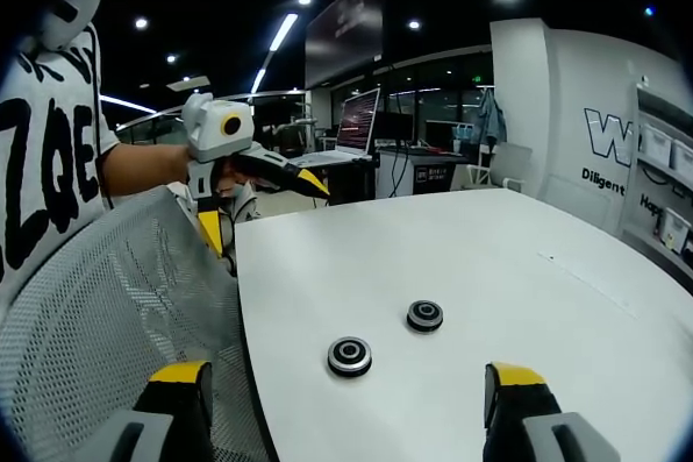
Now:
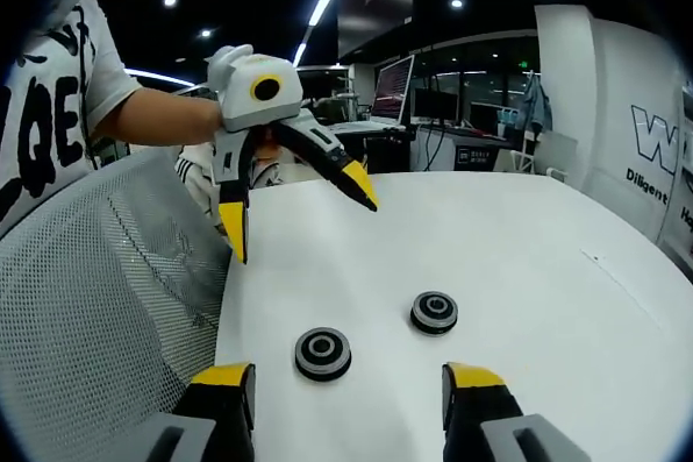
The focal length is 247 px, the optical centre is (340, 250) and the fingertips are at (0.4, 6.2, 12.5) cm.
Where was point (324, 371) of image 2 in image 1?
[353, 369]
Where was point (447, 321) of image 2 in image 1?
[435, 321]
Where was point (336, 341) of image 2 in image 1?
[360, 346]
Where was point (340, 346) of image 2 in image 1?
[363, 349]
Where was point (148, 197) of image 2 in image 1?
[167, 233]
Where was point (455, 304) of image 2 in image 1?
[440, 308]
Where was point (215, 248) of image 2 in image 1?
[225, 282]
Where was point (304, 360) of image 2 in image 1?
[336, 361]
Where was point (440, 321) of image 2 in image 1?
[430, 321]
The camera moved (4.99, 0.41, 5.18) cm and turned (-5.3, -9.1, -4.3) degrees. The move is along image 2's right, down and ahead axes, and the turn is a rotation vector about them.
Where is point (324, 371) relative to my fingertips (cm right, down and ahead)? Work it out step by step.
Same point in image 1: (353, 369)
Lens distortion: small
With the camera's turn undone = (353, 369) rotated by (5.3, 9.1, 4.3) degrees = (384, 346)
Shift in x = 384 − 324 = 60 px
Pixels from centre = 384 − 340 = 44 px
Depth = (focal length × move right − pixels from centre × move ahead) / shift = (247 × 4.99 − 44 × 5.18) / 60 = (1232.53 − 227.92) / 60 = 1004.61 / 60 = 16.7 cm
Right of the camera ≈ -1.2 cm
Down from the camera ≈ 8.9 cm
From the fingertips = (right, down, depth) − fingertips = (-1.2, 8.9, 16.7) − (0.4, 6.2, 12.5) = (-1.6, 2.7, 4.2) cm
If I closed now, would that point be between the fingertips? no
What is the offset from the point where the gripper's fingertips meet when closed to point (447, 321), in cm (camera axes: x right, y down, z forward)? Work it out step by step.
Same point in image 1: (435, 321)
Lens distortion: small
With the camera's turn undone = (435, 321) rotated by (5.3, 9.1, 4.3) degrees = (475, 310)
Shift in x = 475 − 447 = 28 px
Pixels from centre = 475 − 340 = 135 px
Depth = (focal length × move right − pixels from centre × move ahead) / shift = (247 × 4.99 − 135 × 5.18) / 28 = (1232.53 − 699.3) / 28 = 533.23 / 28 = 19.0 cm
Right of the camera ≈ 9.1 cm
Down from the camera ≈ 6.0 cm
From the fingertips = (right, down, depth) − fingertips = (9.1, 6.0, 19.0) − (0.4, 6.2, 12.5) = (8.7, -0.2, 6.5) cm
If I closed now, would that point be between the fingertips? no
